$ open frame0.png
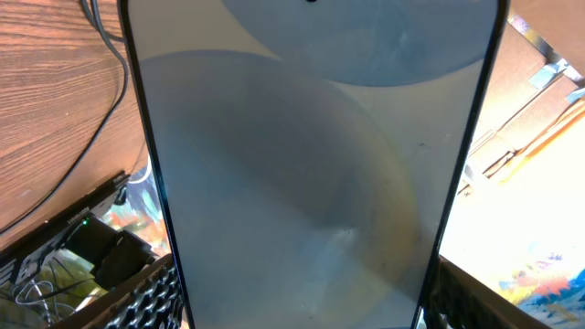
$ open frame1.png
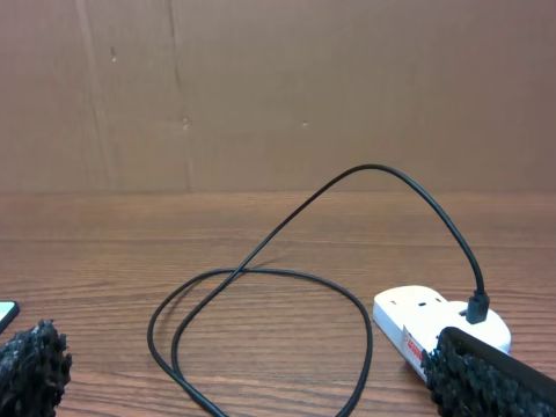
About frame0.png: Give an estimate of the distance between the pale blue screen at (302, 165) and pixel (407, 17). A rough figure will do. 4 centimetres
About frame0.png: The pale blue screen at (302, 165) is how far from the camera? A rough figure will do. 7 centimetres
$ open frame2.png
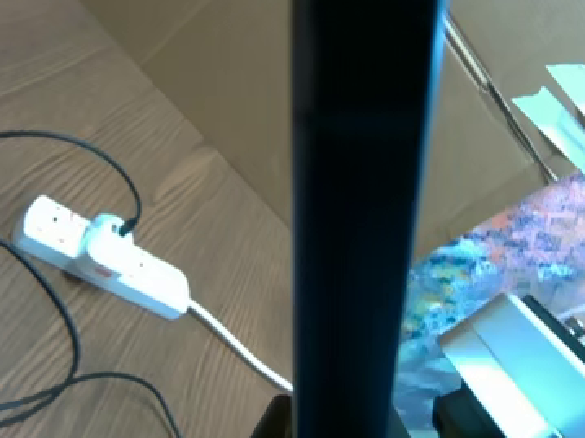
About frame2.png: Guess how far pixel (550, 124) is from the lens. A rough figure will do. 88 centimetres
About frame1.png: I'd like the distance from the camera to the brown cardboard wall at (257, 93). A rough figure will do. 58 centimetres
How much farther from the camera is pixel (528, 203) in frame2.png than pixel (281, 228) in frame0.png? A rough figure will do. 89 centimetres
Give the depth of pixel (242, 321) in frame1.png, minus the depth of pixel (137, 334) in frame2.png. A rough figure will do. -22 centimetres
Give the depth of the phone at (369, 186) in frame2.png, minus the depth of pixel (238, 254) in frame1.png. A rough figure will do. -42 centimetres
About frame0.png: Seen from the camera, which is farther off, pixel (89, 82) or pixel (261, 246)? pixel (89, 82)
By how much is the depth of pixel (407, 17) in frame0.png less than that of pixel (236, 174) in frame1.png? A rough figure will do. 57 centimetres
